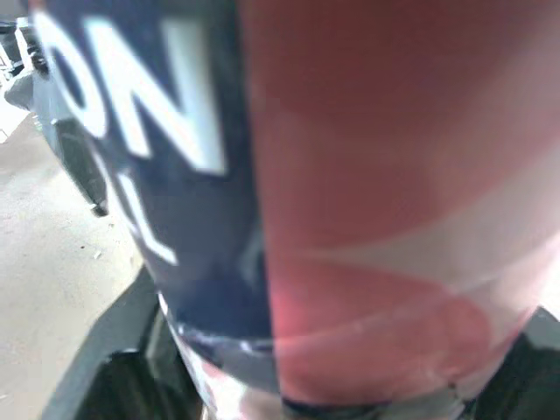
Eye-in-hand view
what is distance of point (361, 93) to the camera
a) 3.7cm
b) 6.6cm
a) 3.7cm
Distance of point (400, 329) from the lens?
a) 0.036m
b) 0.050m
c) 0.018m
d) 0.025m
b) 0.050m
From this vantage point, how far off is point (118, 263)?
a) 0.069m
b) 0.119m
b) 0.119m
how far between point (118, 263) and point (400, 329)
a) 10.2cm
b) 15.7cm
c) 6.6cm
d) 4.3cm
a) 10.2cm
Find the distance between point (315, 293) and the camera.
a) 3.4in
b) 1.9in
b) 1.9in
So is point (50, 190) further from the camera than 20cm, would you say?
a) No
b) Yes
a) No
